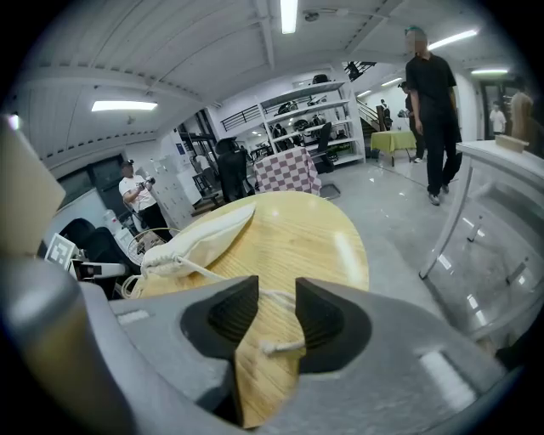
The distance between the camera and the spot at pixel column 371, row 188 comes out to one hundred sixty-one centimetres.
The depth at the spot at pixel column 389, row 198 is one hundred twenty-nine centimetres.
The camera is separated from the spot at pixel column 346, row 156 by two hundred seventy-six centimetres.
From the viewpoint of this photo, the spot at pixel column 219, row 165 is one hundred twenty-two centimetres away.
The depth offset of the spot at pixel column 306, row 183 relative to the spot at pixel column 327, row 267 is one hundred thirty centimetres.
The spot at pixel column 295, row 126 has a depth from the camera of two hundred forty-nine centimetres.
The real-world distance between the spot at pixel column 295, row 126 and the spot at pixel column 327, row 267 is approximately three hundred nine centimetres.
